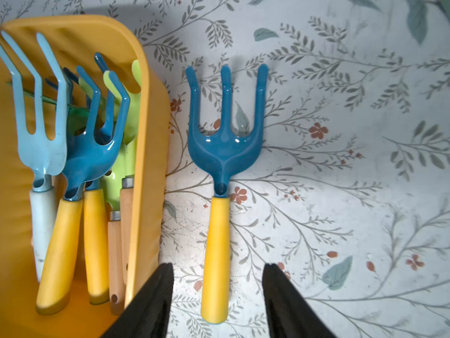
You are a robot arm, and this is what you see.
gap fingertips the yellow handle at column 217, row 249: 3.1 inches
